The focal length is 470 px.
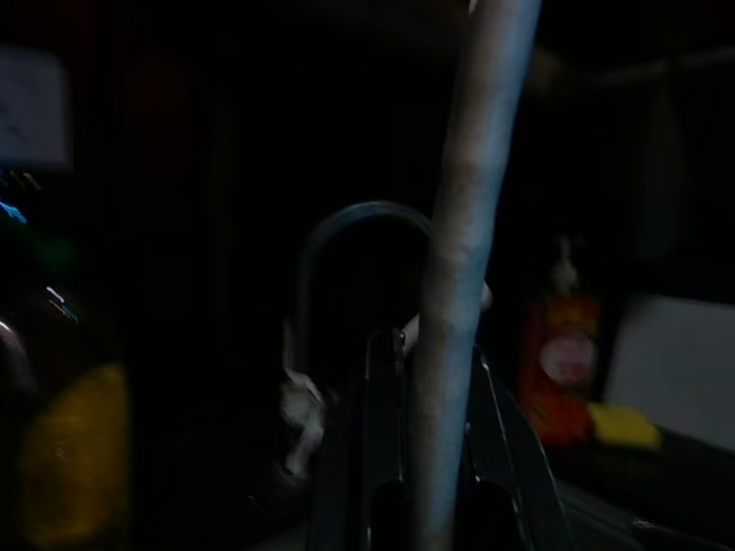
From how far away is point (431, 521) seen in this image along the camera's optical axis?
6.5 cm

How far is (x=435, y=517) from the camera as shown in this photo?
0.066 meters

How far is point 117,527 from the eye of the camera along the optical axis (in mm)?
359

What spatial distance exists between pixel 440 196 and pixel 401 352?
3.2 centimetres

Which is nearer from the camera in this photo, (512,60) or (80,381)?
(512,60)

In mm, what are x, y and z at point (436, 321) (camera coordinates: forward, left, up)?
(64, -9, -7)

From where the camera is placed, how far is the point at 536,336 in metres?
0.599

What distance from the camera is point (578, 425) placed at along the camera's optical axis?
60.2cm

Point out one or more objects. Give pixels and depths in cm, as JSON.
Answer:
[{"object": "grey utensil", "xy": [465, 230], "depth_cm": 6.3}]

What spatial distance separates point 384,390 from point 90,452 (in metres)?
0.361

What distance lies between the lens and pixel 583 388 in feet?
1.988

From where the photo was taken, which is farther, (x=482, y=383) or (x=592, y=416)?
(x=592, y=416)

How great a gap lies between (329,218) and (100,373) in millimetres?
229

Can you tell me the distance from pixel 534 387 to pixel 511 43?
604 millimetres

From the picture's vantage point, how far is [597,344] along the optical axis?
608 millimetres

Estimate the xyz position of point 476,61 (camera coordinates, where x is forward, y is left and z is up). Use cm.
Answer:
(6.1, -1.4, 2.8)

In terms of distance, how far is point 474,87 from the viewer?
0.061m
